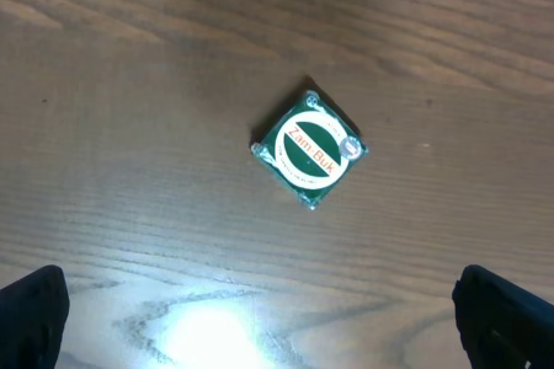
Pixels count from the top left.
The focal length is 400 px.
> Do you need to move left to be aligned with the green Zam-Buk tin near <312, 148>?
no
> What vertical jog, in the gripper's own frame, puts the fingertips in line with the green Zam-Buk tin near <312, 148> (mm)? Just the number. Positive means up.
-55
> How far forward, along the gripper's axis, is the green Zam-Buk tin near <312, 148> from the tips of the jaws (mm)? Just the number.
190
